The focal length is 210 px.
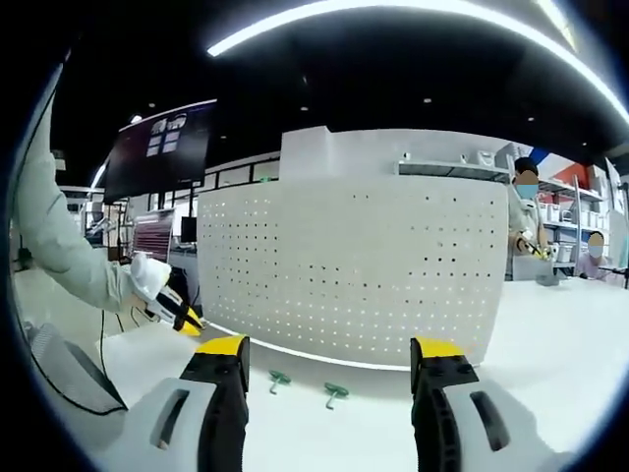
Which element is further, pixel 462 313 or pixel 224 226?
pixel 224 226

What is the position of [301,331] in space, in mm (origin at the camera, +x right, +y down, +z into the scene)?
(-50, 187, 403)

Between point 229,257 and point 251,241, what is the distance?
0.08 metres

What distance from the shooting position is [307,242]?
0.39m

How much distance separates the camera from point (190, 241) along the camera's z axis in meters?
2.43

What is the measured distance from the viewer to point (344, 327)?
37.4 centimetres

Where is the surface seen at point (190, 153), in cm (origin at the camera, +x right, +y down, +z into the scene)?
(-47.2, -30.9, 57.0)

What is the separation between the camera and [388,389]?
0.938 ft

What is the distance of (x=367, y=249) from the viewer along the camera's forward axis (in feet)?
1.16

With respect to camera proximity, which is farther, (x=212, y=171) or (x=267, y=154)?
(x=212, y=171)

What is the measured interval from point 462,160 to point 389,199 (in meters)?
2.31

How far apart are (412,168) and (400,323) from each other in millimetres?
2303

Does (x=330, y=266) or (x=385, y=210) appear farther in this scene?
(x=330, y=266)

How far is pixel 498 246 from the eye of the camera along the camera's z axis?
27.7cm

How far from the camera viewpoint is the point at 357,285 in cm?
36.2

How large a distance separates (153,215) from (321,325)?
2.686ft

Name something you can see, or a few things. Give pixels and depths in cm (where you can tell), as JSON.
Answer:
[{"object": "black cable", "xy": [65, 397]}, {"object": "pegboard", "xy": [365, 265], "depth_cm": 35.6}, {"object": "dark monitor", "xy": [163, 147], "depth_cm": 55.1}]

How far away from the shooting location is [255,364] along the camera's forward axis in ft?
1.17
